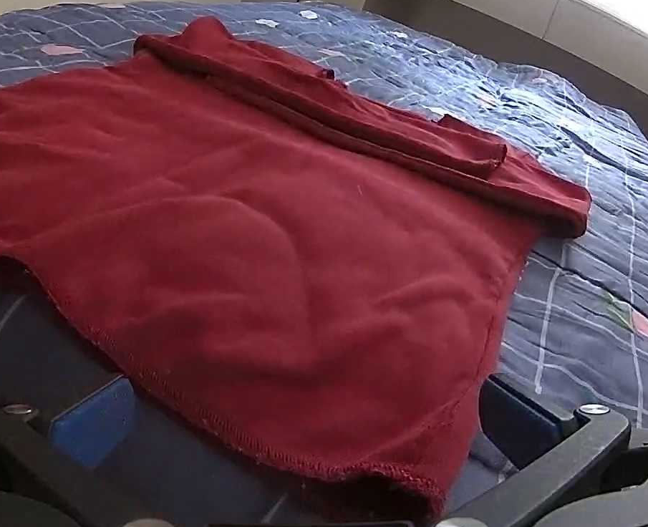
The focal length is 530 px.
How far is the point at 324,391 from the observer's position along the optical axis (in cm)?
19.6

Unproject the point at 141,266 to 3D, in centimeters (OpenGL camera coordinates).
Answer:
(-7.6, -0.1, -21.5)

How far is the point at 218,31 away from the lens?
1.872 feet

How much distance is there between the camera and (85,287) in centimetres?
19.6

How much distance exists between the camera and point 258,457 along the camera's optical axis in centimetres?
16.9

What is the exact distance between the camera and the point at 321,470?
0.167 m

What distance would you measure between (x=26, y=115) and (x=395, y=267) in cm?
26.0

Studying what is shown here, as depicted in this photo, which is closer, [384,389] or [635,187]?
[384,389]

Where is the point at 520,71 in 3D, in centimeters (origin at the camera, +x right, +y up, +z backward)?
(53.1, 51.2, -130.5)

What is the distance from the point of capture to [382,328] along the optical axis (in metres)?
0.234

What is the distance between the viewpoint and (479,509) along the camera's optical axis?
0.207ft

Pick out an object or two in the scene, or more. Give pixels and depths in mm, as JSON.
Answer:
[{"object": "shirt", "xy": [243, 229], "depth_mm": 261}]

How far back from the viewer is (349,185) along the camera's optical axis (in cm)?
34.3

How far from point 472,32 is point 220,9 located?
1499mm

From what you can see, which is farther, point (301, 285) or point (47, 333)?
point (301, 285)

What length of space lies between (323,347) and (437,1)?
227.9 cm

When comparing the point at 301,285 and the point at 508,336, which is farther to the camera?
the point at 508,336

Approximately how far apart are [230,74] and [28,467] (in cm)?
45.7
